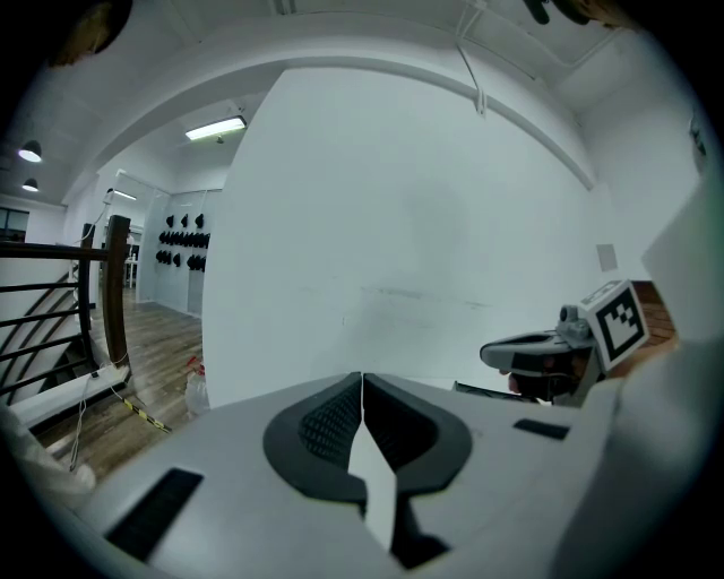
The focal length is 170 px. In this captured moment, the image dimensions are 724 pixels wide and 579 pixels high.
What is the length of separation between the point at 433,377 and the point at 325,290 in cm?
49.3

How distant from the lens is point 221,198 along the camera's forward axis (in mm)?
489

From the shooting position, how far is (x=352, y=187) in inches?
20.20

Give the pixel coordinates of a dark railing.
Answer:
[114,295]

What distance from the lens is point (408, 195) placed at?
52.3 centimetres

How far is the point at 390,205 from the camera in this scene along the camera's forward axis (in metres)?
0.52

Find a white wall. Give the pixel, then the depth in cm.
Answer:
(406,225), 52.8 cm

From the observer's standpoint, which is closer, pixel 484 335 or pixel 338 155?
pixel 338 155

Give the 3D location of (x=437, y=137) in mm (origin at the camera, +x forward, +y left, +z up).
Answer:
(517, -303, 614)

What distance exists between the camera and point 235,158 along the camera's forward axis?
1.580 feet

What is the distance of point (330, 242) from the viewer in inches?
20.44

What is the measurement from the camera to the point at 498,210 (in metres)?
0.54

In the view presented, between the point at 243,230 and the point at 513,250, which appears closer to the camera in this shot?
the point at 243,230

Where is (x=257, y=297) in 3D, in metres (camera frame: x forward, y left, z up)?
(0.515, 0.346, -0.027)

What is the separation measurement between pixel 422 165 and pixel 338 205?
344mm

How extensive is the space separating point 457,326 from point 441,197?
46.1cm

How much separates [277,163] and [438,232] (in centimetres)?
62.0

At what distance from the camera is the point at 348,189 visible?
51.3 cm
